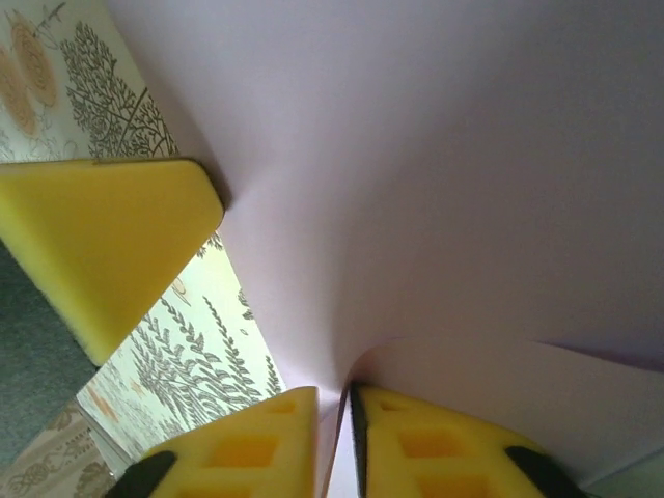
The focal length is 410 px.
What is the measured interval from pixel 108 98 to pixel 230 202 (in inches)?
2.10

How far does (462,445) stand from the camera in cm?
6.7

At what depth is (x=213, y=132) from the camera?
8.7cm

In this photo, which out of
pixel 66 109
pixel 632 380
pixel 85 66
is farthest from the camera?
pixel 66 109

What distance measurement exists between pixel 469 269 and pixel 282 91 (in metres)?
0.043

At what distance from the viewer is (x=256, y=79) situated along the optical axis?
7.2cm

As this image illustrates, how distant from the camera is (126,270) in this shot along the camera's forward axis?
71 mm

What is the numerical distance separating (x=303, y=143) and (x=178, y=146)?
1.72 inches

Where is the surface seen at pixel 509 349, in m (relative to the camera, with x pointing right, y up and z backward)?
(0.026, -0.015, -0.060)

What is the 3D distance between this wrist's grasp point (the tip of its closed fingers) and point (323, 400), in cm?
1.2

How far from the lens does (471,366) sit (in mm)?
67

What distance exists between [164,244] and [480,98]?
0.060 metres

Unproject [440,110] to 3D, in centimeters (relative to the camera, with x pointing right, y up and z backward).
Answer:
(1.4, 1.8, -5.2)

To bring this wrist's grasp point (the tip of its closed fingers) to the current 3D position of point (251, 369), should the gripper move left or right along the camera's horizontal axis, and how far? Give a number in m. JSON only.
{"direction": "left", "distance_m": 0.027}

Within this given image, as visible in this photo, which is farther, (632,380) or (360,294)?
(360,294)

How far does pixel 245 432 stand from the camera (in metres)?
0.069

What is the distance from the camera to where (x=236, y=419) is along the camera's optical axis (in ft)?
0.238

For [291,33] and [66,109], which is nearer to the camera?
[291,33]

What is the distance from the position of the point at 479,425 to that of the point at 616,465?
0.020m

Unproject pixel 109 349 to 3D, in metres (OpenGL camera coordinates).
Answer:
(-0.039, -0.017, -0.069)

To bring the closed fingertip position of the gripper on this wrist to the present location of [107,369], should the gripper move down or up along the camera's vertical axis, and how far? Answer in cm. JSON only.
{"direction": "down", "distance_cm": 5.2}

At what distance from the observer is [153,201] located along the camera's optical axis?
7.6 cm

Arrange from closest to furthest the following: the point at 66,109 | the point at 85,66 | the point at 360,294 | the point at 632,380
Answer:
the point at 632,380 < the point at 360,294 < the point at 85,66 < the point at 66,109

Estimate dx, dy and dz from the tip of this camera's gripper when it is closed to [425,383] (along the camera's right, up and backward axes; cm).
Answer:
(1.6, 1.0, 1.8)

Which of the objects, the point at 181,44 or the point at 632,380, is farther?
the point at 181,44

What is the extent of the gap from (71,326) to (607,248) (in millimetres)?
78

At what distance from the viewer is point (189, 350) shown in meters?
0.156
